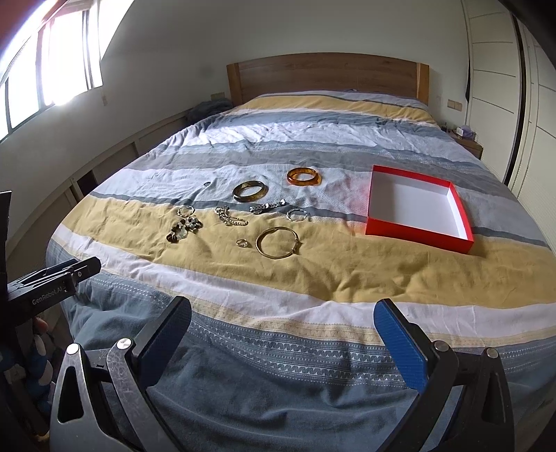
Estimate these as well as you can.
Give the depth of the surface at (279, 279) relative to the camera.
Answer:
Approximately 11.5 inches.
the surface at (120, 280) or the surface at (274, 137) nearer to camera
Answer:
The surface at (120, 280).
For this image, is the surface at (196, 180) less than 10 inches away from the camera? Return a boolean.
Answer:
False
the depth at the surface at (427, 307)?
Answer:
Approximately 8.9 inches.
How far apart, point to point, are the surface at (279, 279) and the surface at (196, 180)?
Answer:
Approximately 16.8 inches.
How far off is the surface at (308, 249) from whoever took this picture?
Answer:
Approximately 13.1 inches.
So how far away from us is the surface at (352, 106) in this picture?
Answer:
Approximately 48.6 inches.
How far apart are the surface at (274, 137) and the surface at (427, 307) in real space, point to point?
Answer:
Approximately 31.7 inches.
